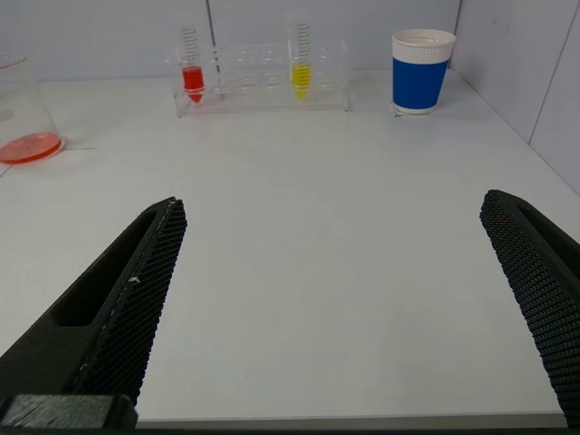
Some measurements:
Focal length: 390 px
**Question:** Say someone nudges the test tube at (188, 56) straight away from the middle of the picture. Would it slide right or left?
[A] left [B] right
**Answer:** A

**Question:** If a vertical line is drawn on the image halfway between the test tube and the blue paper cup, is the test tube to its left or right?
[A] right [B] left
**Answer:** B

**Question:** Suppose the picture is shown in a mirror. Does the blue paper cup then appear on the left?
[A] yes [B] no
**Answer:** A

